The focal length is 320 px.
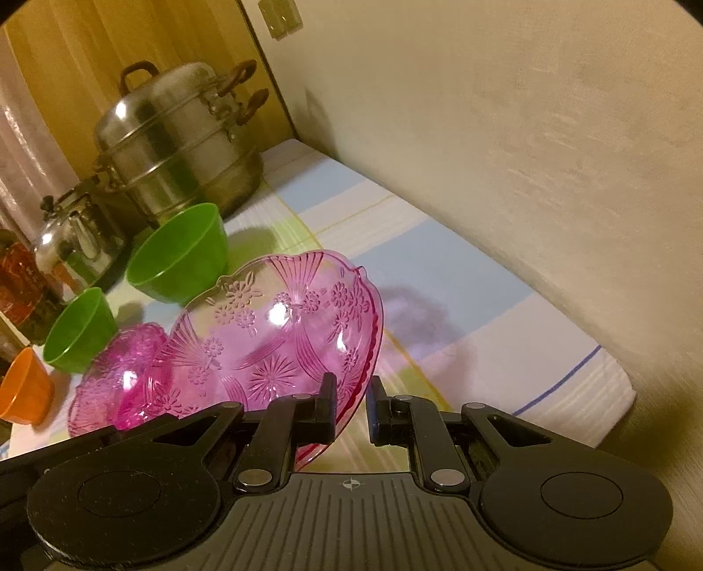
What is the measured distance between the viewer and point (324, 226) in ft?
1.342

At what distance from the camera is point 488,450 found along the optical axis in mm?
67

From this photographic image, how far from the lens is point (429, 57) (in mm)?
202

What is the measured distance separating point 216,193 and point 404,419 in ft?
1.659

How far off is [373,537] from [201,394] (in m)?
0.192

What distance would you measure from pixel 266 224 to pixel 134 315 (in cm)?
25.6

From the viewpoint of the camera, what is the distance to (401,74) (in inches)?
9.81

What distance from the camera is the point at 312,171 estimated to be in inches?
21.27

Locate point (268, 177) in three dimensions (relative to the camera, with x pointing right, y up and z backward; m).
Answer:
(-0.159, 0.245, -0.591)

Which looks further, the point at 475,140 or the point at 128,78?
the point at 128,78

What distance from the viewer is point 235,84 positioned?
1.256ft

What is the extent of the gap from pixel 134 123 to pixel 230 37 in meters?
0.344

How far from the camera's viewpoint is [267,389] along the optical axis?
20.1 cm

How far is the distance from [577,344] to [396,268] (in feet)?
0.599

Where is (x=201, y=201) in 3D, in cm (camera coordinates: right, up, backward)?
(-24.5, 16.8, -48.1)

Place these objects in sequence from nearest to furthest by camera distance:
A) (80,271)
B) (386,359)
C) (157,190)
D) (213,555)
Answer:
(213,555), (386,359), (157,190), (80,271)

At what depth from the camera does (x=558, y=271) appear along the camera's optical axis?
0.217 metres

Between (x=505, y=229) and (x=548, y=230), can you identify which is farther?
(x=505, y=229)

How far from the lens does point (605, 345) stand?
0.195 metres

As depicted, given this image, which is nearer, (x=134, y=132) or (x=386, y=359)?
(x=386, y=359)

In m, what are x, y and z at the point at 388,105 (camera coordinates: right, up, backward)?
(0.041, 0.214, -0.306)

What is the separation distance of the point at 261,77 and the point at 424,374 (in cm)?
72.1

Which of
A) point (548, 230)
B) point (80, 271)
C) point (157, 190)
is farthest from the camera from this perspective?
point (80, 271)
